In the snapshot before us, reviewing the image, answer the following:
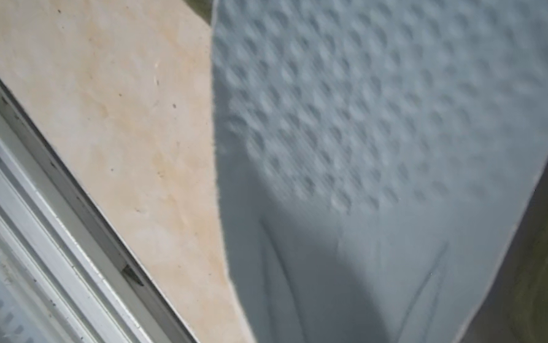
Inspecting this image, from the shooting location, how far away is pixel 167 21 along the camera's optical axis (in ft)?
0.666

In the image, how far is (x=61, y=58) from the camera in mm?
245

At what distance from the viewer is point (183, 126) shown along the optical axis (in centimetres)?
21.7

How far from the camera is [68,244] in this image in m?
0.285

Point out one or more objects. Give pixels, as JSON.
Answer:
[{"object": "dimpled blue-grey insole", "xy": [391, 48]}]

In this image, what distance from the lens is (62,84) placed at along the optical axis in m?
0.251

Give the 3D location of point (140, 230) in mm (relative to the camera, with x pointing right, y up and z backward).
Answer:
(-74, -32, -255)

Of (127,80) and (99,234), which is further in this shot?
(99,234)

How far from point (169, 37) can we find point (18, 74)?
0.365 feet

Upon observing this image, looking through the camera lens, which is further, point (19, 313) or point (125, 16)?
point (19, 313)

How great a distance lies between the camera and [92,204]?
10.66 inches

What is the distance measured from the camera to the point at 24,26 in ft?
0.823

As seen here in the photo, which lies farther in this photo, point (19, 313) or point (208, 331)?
point (19, 313)

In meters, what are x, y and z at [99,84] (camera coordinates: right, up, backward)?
(-0.088, 0.042, -0.237)

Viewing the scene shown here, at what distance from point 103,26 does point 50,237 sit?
139 mm

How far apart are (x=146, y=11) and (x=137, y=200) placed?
9.6cm

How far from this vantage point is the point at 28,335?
334 millimetres

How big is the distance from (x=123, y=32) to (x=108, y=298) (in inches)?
6.08
